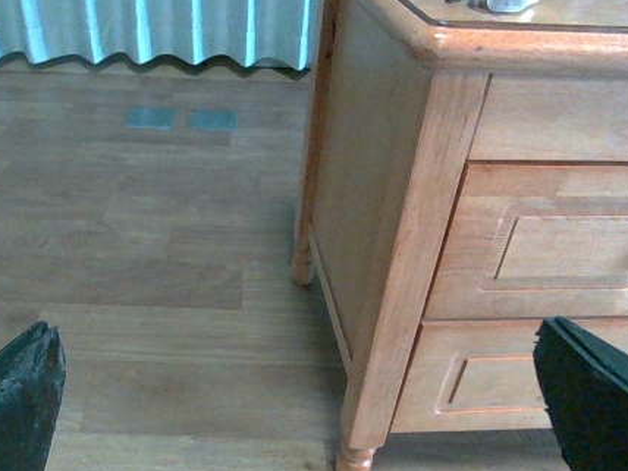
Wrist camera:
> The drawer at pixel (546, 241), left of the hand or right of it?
right
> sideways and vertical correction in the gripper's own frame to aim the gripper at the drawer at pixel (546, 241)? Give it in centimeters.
23.3 centimeters to the right, then 17.0 centimeters down
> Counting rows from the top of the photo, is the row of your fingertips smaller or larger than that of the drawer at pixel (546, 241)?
larger
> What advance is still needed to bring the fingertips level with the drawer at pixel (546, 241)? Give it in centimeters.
about 31.2 centimeters
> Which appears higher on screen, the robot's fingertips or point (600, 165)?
point (600, 165)
